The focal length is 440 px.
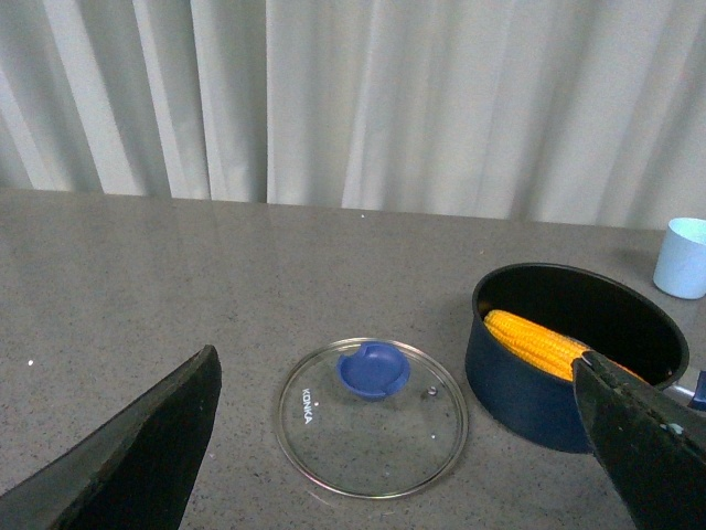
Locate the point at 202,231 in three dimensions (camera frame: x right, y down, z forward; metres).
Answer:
(-0.232, -0.062, 0.682)

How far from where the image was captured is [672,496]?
0.239 feet

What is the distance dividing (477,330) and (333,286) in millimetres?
220

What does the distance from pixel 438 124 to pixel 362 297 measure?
1.014 ft

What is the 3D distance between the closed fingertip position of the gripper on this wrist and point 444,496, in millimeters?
271

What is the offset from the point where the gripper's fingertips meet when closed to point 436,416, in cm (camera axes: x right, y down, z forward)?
(6.5, 10.5, 28.1)

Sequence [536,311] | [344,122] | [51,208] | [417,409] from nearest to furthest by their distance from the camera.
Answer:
[417,409], [536,311], [344,122], [51,208]

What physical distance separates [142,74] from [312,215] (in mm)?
333

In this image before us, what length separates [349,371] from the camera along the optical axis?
36.1cm

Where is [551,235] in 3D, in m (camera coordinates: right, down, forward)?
(0.311, -0.056, 0.684)

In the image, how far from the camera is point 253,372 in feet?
1.40

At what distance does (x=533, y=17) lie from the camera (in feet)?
1.85

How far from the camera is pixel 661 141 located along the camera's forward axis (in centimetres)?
66.3

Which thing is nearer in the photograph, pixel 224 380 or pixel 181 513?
pixel 181 513

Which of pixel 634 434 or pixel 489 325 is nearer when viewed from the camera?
pixel 634 434

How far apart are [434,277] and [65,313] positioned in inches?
17.52

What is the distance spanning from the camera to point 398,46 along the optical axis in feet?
1.99

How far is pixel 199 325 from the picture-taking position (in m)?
0.49

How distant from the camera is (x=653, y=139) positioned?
2.149 ft

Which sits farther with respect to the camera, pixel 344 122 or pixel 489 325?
pixel 344 122

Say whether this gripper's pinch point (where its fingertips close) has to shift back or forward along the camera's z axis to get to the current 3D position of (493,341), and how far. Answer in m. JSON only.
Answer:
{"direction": "forward", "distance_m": 0.250}

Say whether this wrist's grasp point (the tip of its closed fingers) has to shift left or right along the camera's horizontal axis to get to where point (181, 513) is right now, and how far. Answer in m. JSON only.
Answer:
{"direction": "left", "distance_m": 0.042}

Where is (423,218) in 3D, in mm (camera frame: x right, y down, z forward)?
(118, -88, 731)

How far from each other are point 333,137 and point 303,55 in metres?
0.13

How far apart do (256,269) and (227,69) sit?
0.969ft

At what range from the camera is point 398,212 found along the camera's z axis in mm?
753

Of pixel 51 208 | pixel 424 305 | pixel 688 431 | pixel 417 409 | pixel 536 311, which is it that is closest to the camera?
pixel 688 431
